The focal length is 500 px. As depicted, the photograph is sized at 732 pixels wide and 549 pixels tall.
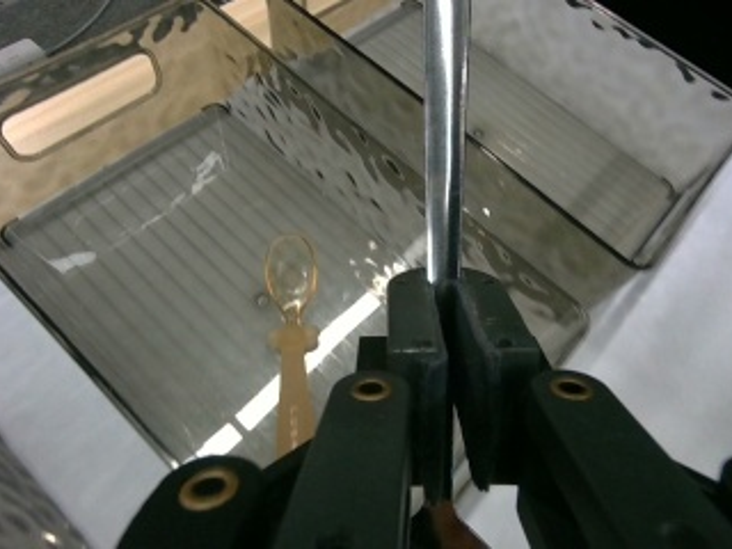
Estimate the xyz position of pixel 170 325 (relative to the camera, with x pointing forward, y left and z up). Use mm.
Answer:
(263, 100, -27)

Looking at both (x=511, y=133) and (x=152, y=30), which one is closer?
(x=152, y=30)

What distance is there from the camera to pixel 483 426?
74 mm

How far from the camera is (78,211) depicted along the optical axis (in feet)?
0.94

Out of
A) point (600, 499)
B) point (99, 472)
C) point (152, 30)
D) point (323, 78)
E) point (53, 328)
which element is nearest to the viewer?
point (600, 499)

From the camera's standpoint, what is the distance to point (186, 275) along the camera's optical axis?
0.906ft

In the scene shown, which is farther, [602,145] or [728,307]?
[602,145]

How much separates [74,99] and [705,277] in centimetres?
38.3

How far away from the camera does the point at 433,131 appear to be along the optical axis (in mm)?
87

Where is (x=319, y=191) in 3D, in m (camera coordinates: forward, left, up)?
(0.308, 0.028, 0.051)

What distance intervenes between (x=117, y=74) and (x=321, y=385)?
0.19 meters

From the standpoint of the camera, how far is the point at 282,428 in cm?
23.6

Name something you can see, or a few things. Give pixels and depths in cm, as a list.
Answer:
- metal utensil (444, 138): 8.6 cm

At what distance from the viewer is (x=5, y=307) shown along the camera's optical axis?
26.2 cm

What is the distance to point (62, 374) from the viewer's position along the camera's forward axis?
0.818ft

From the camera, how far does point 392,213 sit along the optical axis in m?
0.27

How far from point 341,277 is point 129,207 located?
0.13 metres

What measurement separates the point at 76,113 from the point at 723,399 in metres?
0.39
